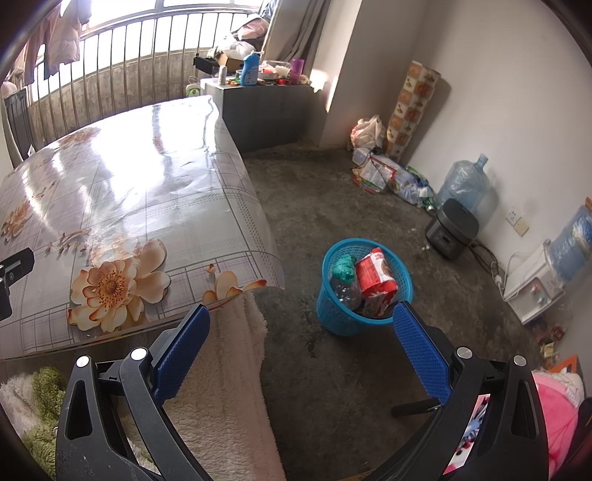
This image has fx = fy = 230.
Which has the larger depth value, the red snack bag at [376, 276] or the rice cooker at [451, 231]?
the rice cooker
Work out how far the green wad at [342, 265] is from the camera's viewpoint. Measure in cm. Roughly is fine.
52 cm
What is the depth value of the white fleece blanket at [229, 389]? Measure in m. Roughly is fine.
0.19 m
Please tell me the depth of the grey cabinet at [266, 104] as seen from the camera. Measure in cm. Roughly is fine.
100 cm
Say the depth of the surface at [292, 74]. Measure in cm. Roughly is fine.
99 cm
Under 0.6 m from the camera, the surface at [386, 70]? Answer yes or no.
no
